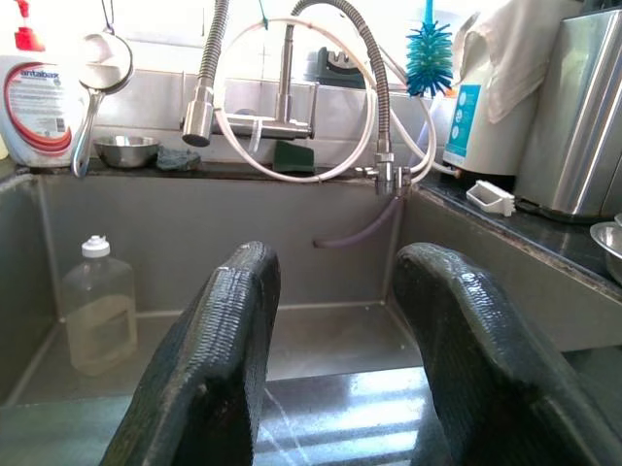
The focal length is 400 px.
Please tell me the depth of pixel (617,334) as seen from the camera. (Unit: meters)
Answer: 0.298 metres.
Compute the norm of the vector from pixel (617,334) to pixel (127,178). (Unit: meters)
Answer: 0.554 metres.
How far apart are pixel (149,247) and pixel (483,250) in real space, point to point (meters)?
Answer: 0.445 metres.
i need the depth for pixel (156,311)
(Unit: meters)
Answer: 0.590 metres.
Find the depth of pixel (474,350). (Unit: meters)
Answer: 0.062 metres.
